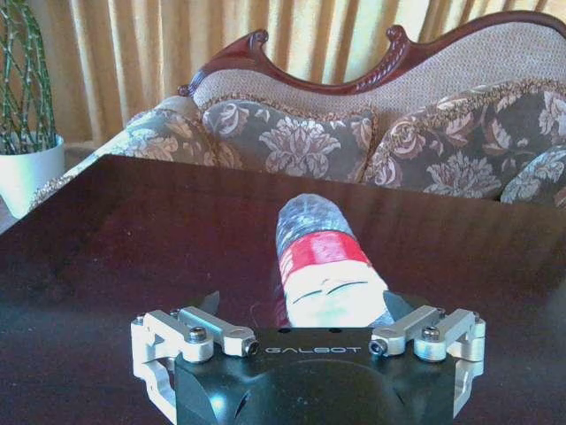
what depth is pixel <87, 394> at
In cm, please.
Roughly 20.6 cm.
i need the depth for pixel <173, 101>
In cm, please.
It's 146.9 cm away.
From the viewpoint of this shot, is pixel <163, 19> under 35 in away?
No
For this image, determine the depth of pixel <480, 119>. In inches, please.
Estimated at 51.4 in.
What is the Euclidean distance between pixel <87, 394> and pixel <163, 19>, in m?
Approximately 2.128 m.
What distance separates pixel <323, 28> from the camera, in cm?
187.6 cm, roughly.
